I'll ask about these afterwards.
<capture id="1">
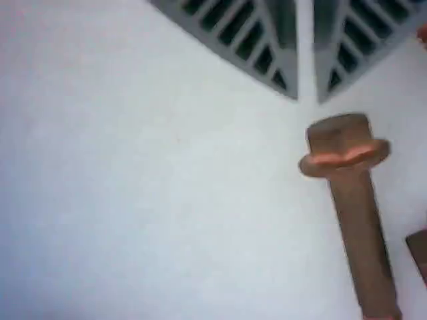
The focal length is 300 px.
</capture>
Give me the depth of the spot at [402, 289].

I'd say 5.6 inches.

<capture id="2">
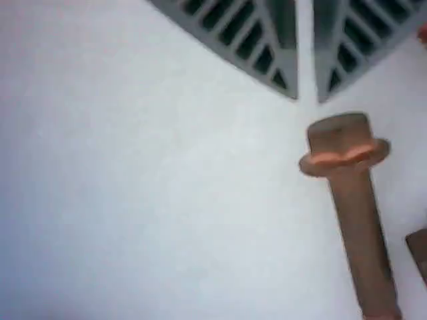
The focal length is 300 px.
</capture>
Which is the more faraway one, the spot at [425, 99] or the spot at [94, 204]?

That's the spot at [425, 99].

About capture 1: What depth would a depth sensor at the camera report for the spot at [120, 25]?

Close to 6.5 inches.

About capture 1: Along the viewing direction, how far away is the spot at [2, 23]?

Maybe 6.4 inches.

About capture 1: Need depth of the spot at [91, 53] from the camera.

Roughly 6.4 inches.

